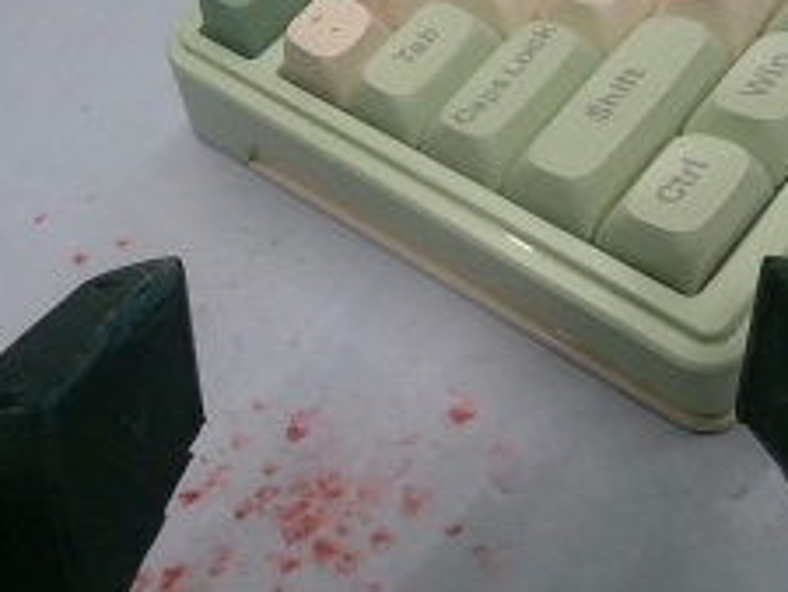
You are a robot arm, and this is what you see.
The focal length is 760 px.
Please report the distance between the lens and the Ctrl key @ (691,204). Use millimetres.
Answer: About 110 millimetres.
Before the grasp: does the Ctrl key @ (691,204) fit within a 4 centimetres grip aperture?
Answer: Yep.
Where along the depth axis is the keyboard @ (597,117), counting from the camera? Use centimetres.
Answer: About 12.1 centimetres.
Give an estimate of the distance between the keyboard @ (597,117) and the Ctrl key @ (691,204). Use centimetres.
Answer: About 2.3 centimetres.
